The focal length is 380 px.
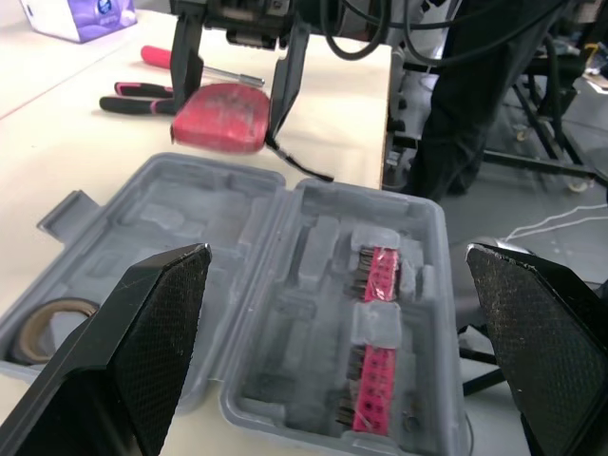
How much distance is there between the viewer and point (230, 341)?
208 mm

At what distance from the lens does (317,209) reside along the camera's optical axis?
30.1cm

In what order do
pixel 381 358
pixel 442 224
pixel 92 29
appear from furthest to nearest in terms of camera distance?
pixel 92 29 → pixel 442 224 → pixel 381 358

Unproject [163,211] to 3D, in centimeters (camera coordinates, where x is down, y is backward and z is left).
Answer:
(-1.1, -28.1, 10.7)

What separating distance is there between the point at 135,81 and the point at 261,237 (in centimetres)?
32.7

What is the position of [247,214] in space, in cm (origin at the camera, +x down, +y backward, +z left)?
(-0.9, -29.5, 4.5)

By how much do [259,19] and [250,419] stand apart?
0.789ft

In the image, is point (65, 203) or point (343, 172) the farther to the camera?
point (343, 172)

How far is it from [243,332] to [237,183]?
0.14 metres

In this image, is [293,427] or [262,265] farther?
[262,265]

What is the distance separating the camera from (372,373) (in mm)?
199

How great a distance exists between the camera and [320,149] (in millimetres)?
386

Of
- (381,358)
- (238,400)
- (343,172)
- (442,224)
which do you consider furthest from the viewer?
(343,172)

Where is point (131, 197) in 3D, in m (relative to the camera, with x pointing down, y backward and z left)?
(-0.022, -0.290, 0.135)

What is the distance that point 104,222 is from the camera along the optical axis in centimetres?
26.4

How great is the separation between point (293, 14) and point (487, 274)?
0.732 ft

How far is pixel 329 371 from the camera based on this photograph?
0.21 metres

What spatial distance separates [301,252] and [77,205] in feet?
0.52

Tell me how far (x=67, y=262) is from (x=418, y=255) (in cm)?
24.0

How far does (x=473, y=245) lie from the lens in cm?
10.3

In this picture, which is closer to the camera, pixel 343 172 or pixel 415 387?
pixel 415 387

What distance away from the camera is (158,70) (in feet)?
1.61

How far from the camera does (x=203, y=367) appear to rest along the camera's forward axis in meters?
0.20
